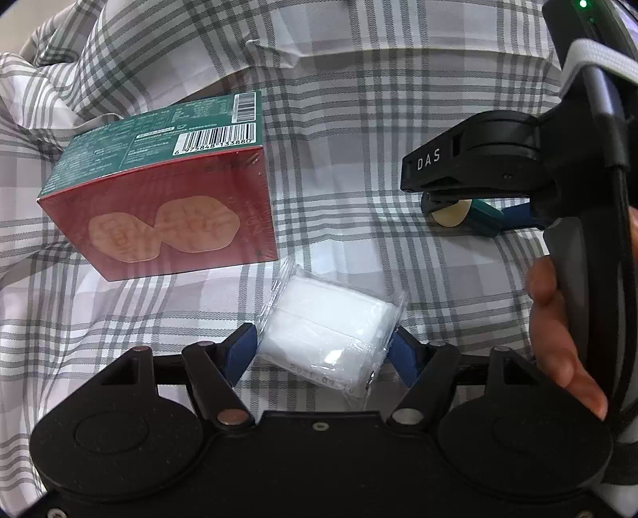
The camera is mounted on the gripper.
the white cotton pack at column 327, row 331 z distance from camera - 141 mm
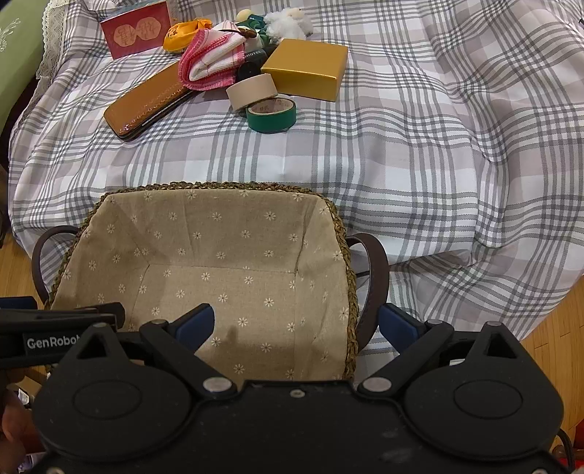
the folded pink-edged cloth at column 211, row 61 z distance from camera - 232 mm
